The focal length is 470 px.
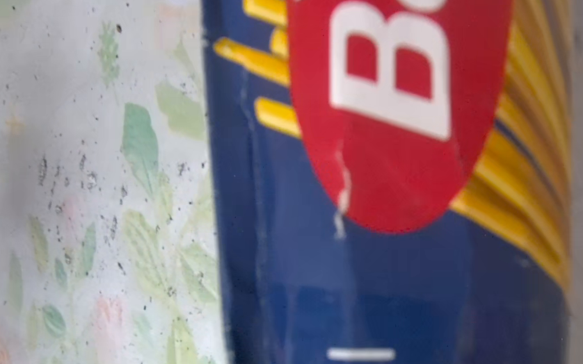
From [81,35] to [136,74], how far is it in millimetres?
71

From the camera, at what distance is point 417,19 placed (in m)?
0.06

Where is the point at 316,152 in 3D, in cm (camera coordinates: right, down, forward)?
(0.4, -0.3, 6.4)

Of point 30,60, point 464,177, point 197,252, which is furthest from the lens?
point 30,60

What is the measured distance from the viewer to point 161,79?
0.27 meters

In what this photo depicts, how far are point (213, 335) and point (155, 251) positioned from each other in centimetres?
6.0

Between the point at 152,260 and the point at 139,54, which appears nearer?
the point at 152,260

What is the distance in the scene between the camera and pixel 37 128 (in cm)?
37.8

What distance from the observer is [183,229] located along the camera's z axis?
247 millimetres

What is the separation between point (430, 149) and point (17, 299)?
15.94 inches

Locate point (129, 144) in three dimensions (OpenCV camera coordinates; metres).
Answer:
(-0.084, -0.016, 0.289)

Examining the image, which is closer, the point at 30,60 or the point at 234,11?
the point at 234,11

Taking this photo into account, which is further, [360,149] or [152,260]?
[152,260]

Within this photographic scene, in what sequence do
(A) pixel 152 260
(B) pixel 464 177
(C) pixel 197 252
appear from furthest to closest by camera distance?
(A) pixel 152 260
(C) pixel 197 252
(B) pixel 464 177

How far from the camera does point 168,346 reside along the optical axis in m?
0.25

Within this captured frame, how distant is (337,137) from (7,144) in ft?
1.35

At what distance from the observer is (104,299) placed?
11.80 inches

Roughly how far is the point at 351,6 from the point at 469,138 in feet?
0.07

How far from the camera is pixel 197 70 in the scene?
24.8cm

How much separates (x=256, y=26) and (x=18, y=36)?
1.264 feet

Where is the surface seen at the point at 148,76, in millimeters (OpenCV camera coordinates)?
(-69, -48, 278)

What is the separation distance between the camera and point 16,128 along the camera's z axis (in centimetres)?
40.3

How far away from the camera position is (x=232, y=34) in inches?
3.03
